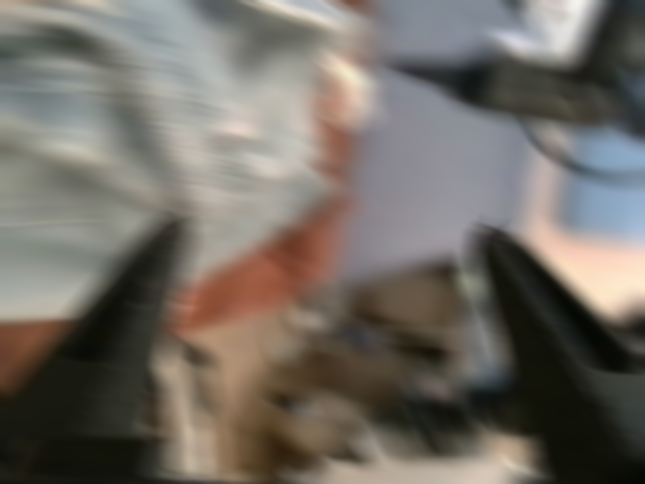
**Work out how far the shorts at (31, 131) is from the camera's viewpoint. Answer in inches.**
10.0 inches

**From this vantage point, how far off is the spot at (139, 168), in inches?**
11.9 inches

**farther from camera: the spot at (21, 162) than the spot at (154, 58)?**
no

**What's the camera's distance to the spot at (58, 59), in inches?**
10.5 inches

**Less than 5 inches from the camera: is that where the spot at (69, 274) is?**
no

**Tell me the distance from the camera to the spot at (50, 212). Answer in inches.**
10.4 inches

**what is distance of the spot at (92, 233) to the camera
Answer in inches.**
11.0 inches

